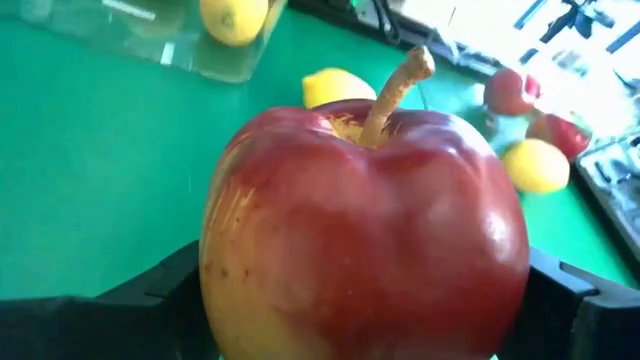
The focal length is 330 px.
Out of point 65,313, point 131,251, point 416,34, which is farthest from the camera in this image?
point 416,34

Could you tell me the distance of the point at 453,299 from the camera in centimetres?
5.5

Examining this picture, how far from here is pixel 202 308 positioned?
0.222 ft

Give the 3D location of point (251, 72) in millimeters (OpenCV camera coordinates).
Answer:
(-71, -99, 297)

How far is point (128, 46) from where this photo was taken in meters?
0.252

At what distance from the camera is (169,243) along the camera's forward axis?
185 millimetres

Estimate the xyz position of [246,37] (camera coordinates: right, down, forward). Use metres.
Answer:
(-0.071, -0.123, 0.277)

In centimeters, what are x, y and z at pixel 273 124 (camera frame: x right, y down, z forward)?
(-1.2, -1.2, 7.1)

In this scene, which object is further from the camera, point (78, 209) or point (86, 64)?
point (86, 64)

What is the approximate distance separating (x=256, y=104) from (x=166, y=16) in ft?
0.391

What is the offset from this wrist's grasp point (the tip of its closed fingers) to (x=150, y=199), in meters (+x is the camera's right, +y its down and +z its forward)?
(-0.118, -0.006, 0.085)

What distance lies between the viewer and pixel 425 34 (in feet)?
1.566

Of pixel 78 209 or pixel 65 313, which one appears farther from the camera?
pixel 78 209

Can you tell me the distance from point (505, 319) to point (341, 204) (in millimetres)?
41

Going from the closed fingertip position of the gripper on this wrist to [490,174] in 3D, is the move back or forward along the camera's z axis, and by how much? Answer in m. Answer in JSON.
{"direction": "back", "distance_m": 0.047}

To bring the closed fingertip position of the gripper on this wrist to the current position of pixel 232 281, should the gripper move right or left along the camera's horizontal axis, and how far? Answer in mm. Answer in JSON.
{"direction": "left", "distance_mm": 27}

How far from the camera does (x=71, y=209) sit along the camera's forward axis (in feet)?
0.570

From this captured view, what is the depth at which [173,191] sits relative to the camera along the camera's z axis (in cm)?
20.3

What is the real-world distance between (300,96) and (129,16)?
159 millimetres

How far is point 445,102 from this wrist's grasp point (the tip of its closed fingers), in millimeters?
363

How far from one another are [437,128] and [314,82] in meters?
0.211

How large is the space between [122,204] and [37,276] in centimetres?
5.0

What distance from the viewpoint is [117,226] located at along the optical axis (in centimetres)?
17.9

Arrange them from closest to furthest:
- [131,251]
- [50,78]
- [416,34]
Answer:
[131,251], [50,78], [416,34]

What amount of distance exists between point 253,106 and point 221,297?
0.237 metres

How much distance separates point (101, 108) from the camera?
8.43 inches

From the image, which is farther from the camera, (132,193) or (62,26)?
(62,26)
